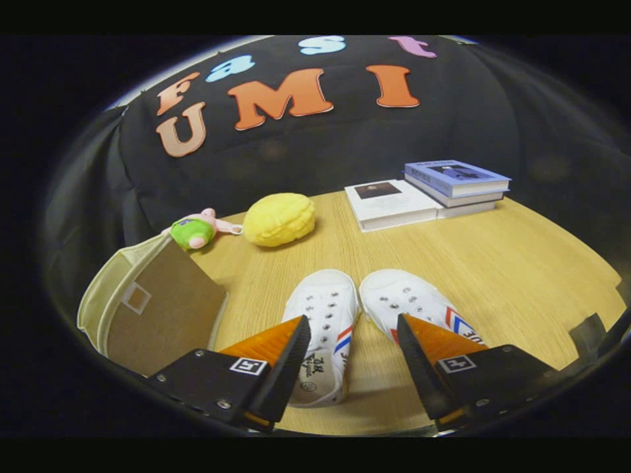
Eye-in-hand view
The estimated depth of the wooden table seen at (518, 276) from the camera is 20.2 centimeters.
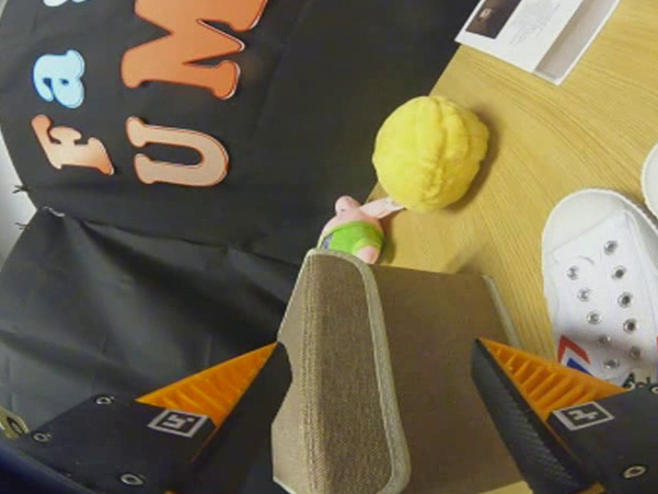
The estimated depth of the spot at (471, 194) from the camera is 36.6 centimeters.
